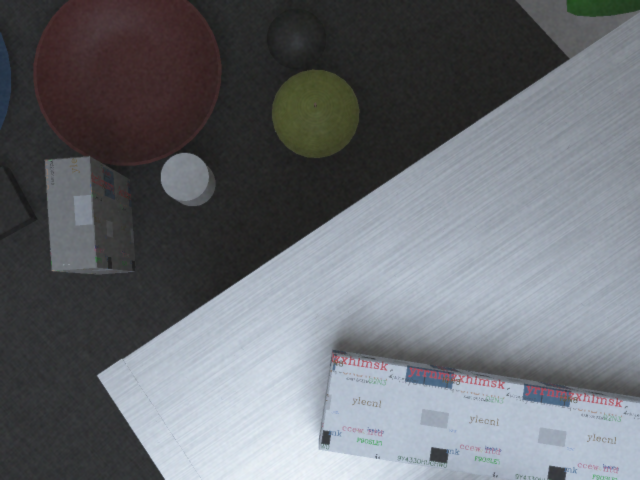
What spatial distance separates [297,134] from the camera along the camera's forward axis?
87.3 centimetres

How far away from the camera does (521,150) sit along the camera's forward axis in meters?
0.51

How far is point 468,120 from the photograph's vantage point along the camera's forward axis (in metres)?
0.94

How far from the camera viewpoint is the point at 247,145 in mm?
939

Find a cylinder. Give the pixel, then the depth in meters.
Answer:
(188, 179), 0.881 meters

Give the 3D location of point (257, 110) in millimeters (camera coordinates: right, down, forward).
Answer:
(-61, -127, 941)

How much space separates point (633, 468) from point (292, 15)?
0.56m

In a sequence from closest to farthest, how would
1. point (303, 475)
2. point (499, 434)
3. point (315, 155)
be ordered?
point (499, 434), point (303, 475), point (315, 155)

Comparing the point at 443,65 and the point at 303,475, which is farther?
the point at 443,65

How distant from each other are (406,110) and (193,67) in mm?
212

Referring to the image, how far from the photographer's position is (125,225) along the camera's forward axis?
2.946 ft

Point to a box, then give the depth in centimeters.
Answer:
[89,217], 77.1 centimeters

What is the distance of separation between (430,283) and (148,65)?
1.715 ft

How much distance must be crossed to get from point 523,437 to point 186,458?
0.17 metres

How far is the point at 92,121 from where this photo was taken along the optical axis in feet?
3.06

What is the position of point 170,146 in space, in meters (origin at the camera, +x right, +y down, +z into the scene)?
(-0.143, -0.089, 0.913)

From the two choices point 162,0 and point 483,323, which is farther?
point 162,0

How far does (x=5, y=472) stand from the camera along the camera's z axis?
92.2 cm

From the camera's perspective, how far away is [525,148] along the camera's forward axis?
514mm
